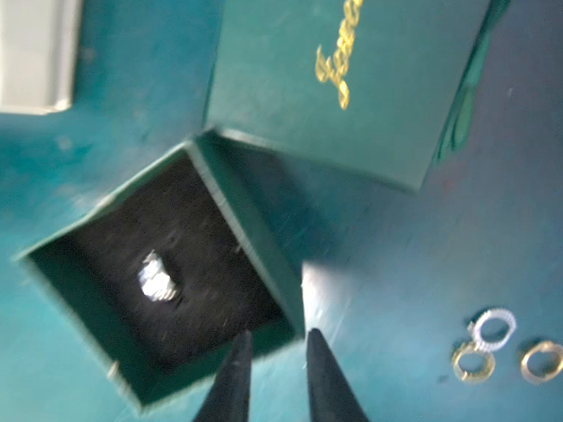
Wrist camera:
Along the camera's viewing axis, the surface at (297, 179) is 11.6 centimetres out.
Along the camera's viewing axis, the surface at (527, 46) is 10.3 centimetres out.
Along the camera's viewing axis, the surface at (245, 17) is 8.2 centimetres out.
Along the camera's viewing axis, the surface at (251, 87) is 8.7 centimetres out.
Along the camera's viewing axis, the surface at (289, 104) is 8.9 centimetres out.
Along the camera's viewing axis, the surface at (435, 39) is 8.4 centimetres out.
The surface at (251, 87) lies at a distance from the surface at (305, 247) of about 7.1 centimetres.
